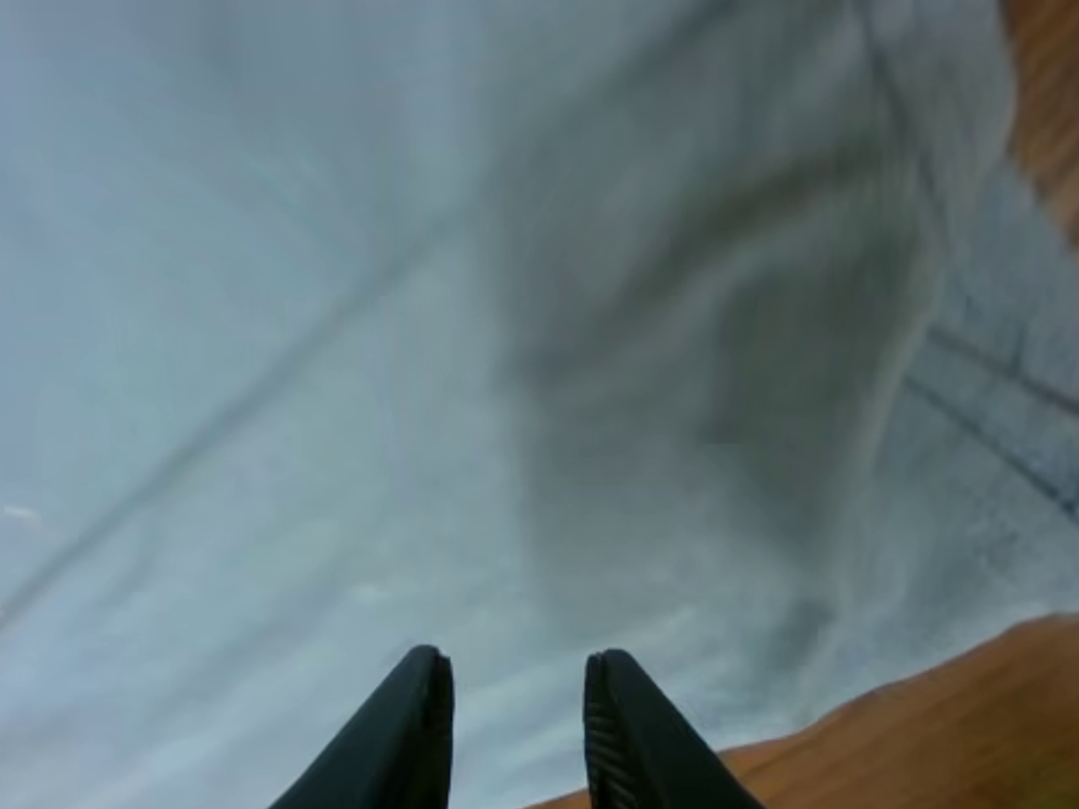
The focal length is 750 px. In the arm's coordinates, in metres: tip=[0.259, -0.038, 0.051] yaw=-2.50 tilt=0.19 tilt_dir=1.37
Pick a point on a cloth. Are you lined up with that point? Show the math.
Cloth: at (530, 334)
Going straight down, the gripper lands at: (563, 427)
Gap right in the picture ≈ -0.007 m
Gap up in the picture ≈ 0.019 m
Picture right, in the arm's axes = (cos(yaw), sin(yaw)) = (cos(-2.50), sin(-2.50)) = (-0.801, -0.598)
Picture up, in the arm's axes = (-sin(yaw), cos(yaw)) = (0.598, -0.801)
Move = gap right · picture right + gap up · picture up = -0.007 · (-0.801, -0.598) + 0.019 · (0.598, -0.801) = (0.017, -0.011) m
New position = tip + move = (0.259, -0.038) + (0.017, -0.011) = (0.276, -0.049) m
Distance to move = √(0.017² + (-0.011)²) = 0.02025 m
Lined up (within 0.02 m)? 0.02025 ≥ 0.02, so no
